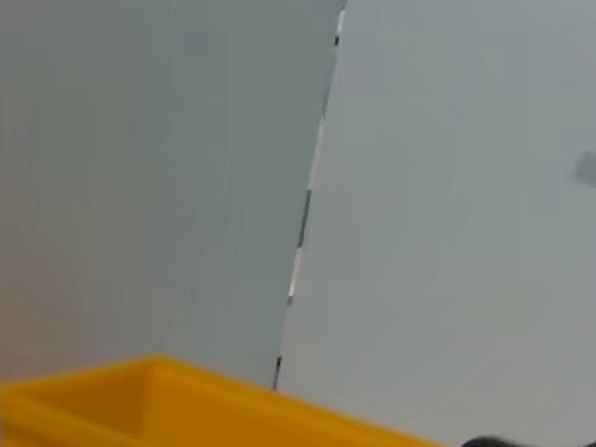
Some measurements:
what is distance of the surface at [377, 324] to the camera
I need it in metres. roughly 0.875 metres
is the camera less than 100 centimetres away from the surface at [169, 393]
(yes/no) yes
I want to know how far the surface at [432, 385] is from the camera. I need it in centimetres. roughly 86.6 centimetres
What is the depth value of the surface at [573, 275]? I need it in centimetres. roughly 83.1 centimetres
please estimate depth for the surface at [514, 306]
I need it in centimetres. roughly 84.4 centimetres
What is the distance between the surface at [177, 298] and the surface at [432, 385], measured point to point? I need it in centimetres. roughly 21.8 centimetres
